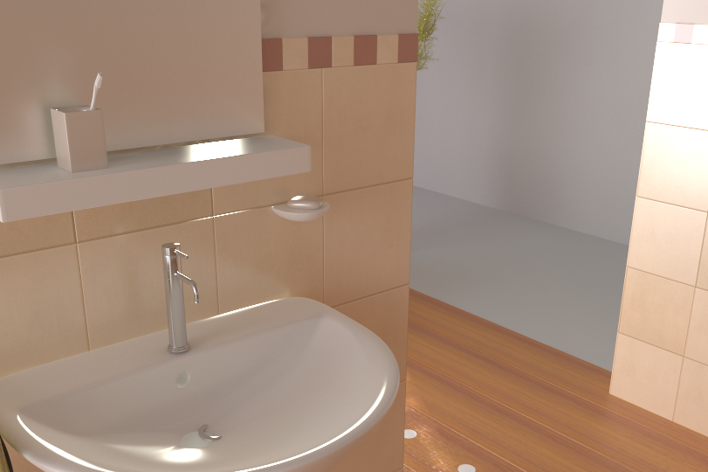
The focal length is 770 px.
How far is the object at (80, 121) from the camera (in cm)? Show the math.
Edge pixels: (97, 73), (103, 168)
True span ≈ 15.0 cm
Apparent span = √((103 − 97)² + (168 − 73)²) = 95 px
Depth = focal length × true span / apparent span = 770 × 15.0 / 95 = 121.6 cm
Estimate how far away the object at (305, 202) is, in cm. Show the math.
Edge pixels: (288, 201), (323, 204)
True span ≈ 7.2 cm
Apparent span = √((323 − 288)² + (204 − 201)²) = 35 px
Depth = focal length × true span / apparent span = 770 × 7.2 / 35 = 158.4 cm
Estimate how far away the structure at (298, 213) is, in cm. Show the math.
Edge pixels: (272, 209), (329, 206)
True span ≈ 11.9 cm
Apparent span = √((329 − 272)² + (209 − 206)²) = 57 px
Depth = focal length × true span / apparent span = 770 × 11.9 / 57 = 160.8 cm
